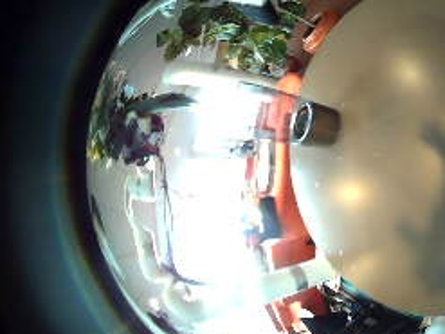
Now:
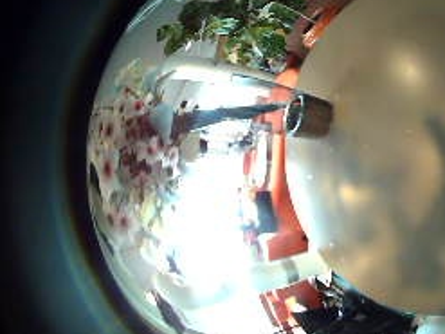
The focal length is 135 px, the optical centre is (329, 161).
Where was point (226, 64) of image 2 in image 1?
[226, 69]
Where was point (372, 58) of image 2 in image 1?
[375, 66]
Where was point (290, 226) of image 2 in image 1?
[295, 231]
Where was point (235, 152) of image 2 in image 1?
[237, 157]
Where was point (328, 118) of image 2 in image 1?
[335, 126]
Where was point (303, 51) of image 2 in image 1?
[304, 56]
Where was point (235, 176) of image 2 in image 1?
[237, 180]
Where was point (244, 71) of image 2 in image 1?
[244, 76]
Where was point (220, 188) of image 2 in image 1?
[223, 193]
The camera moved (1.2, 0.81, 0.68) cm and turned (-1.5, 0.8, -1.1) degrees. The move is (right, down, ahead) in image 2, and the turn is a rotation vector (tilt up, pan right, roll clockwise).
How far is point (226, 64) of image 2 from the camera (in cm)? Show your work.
Same point in image 1: (226, 69)
Lens distortion: too large to triangulate
Depth by eye ≈ 187.1 cm
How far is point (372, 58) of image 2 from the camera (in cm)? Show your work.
Same point in image 1: (375, 66)
Lens distortion: too large to triangulate
Depth by eye ≈ 24.9 cm
